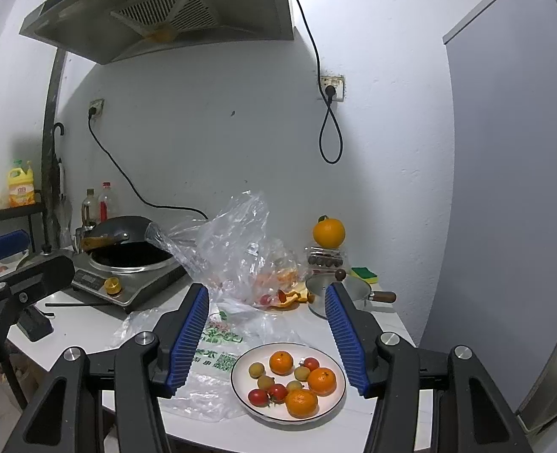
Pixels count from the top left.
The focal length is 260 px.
- How far does point (380, 196) lie from the point of view of this shot, in centimeters? No need to be exact.
= 84
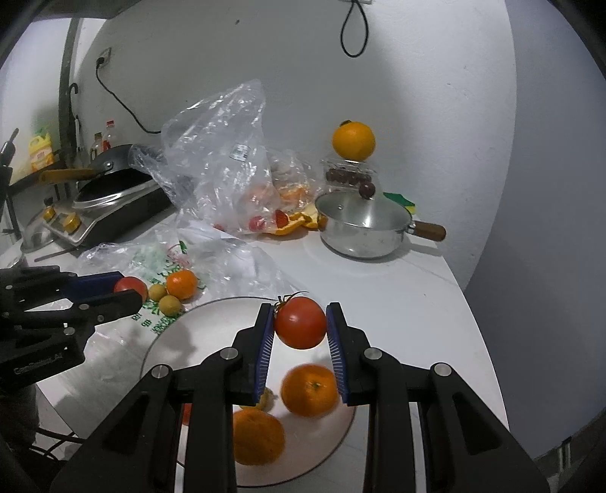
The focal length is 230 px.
- How far does point (189, 245) lie from the point of view of this shot, in centimeters? No need to be exact.
= 30
